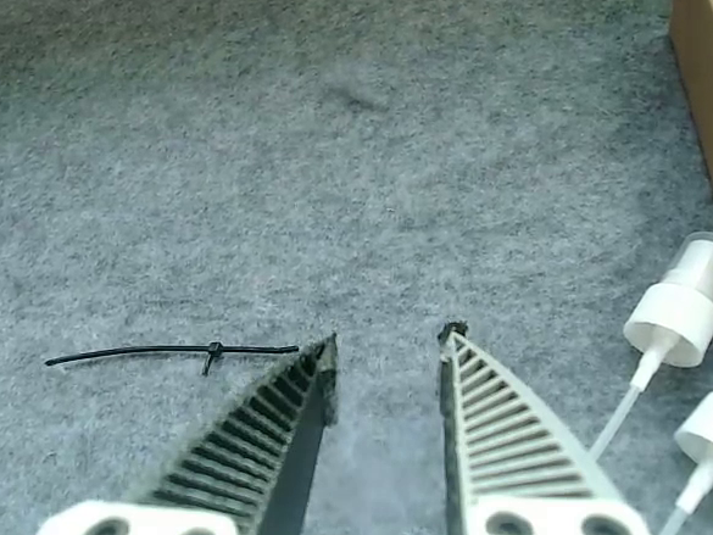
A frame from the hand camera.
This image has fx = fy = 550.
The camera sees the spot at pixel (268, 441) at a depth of 9.9 cm.
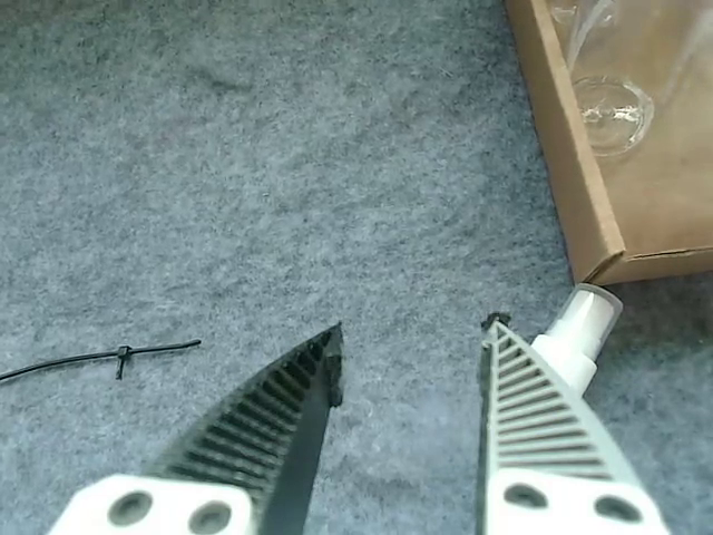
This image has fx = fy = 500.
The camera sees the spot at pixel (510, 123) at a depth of 21.5 cm.
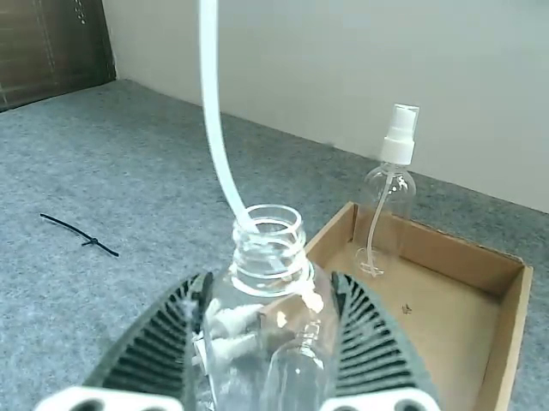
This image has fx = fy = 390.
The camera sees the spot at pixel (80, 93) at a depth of 66.6 cm.
